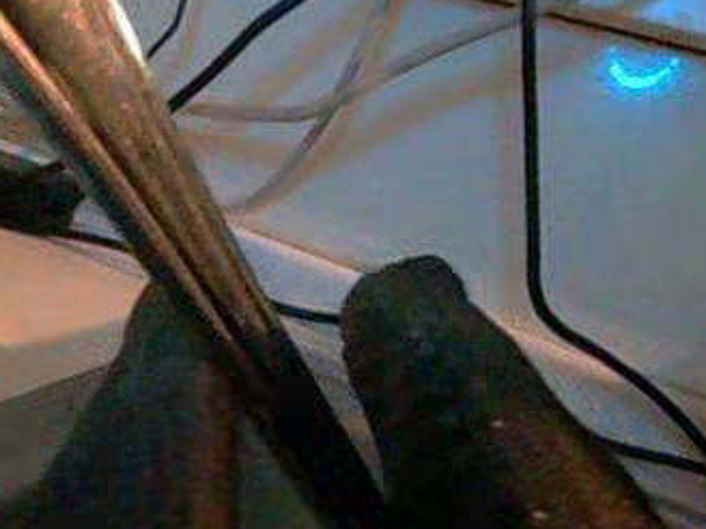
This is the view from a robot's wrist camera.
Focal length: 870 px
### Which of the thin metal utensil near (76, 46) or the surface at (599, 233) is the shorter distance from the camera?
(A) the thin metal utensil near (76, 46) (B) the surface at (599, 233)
A

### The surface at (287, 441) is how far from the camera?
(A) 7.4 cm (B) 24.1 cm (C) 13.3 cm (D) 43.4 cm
A

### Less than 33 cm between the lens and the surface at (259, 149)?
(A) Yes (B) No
B

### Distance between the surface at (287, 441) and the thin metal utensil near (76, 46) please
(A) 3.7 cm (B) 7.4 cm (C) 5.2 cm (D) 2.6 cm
A

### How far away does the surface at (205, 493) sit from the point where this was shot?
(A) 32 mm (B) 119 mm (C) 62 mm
C

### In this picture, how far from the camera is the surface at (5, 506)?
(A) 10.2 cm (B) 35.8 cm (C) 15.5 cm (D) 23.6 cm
D

